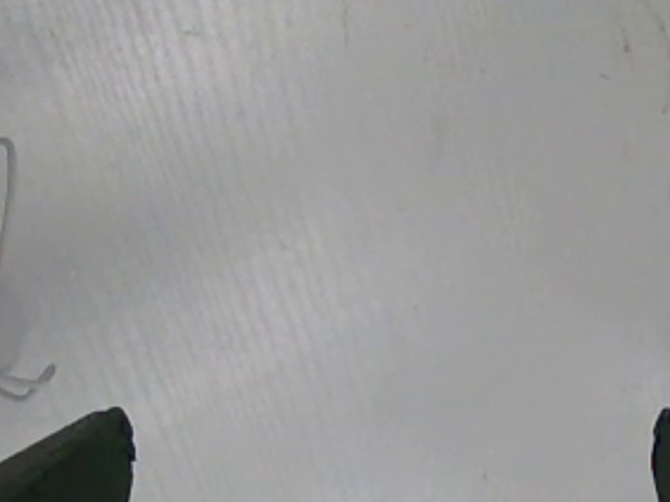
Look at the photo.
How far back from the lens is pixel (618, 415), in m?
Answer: Around 0.354 metres.
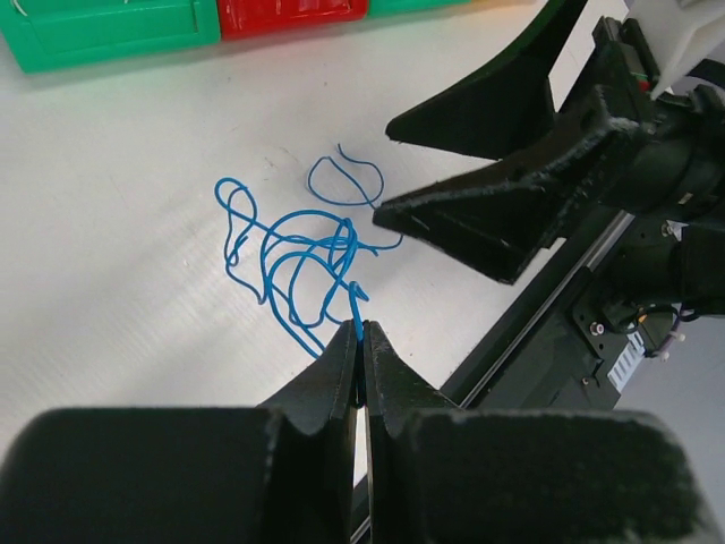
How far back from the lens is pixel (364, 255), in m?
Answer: Around 0.365 metres.
